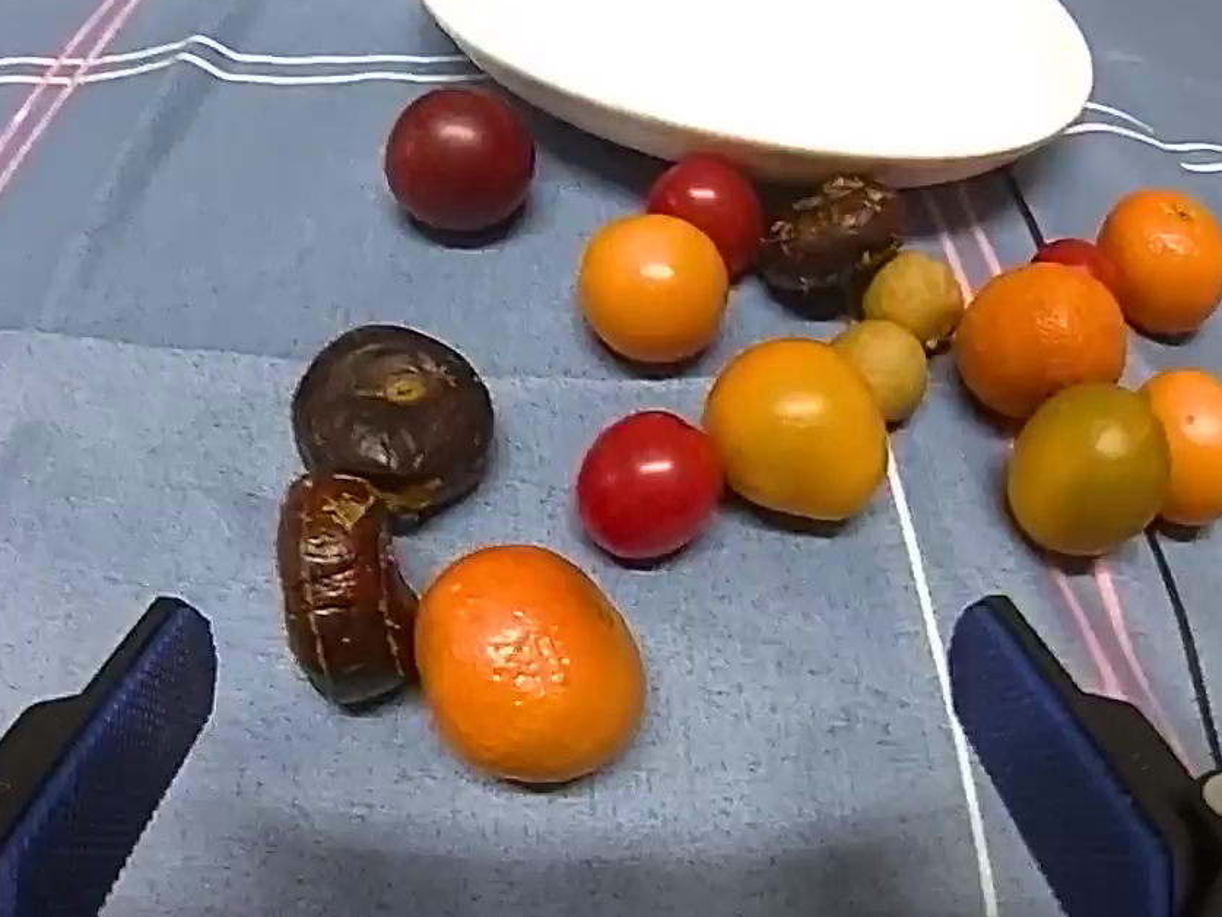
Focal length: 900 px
Query: Of the two, the white plate at (x=783, y=19) and the orange at (x=523, y=659), which is closest to the camera?
A) the orange
B) the white plate
Result: A
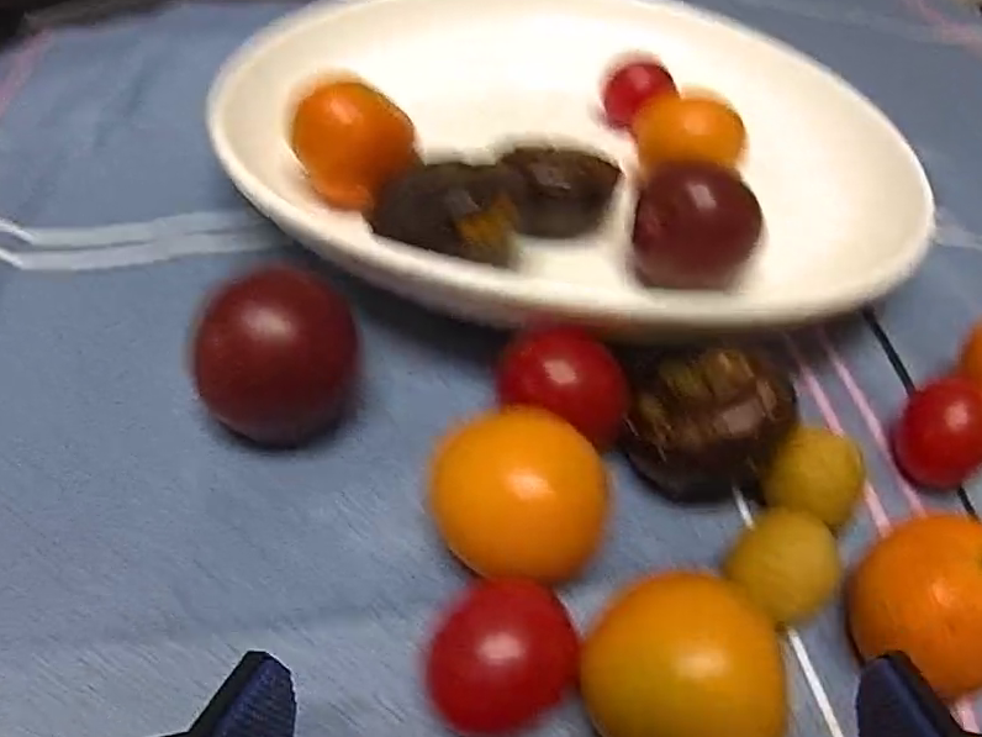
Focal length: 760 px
Query: Of the two, the red tomato at (x=506, y=646) and the white oval plate at (x=499, y=61), which is closest to the camera?
A) the red tomato
B) the white oval plate
Result: A
